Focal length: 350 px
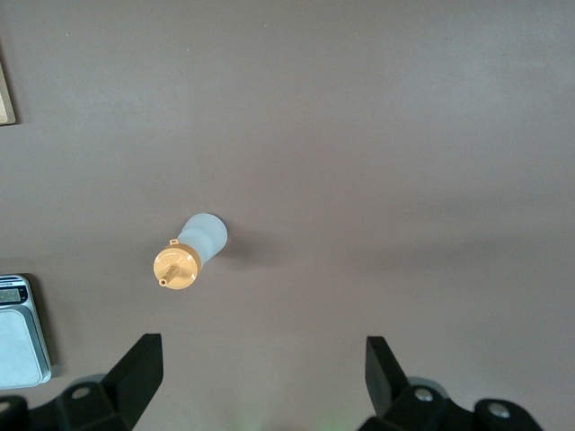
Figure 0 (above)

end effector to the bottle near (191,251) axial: 25.3cm.
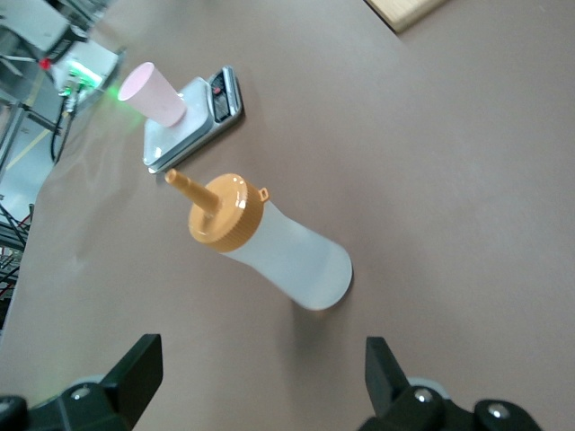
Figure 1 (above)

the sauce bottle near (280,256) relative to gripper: 0.5cm to the right, 2.0cm up, 9.4cm forward.
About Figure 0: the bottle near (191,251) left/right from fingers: 10.5cm to the left.
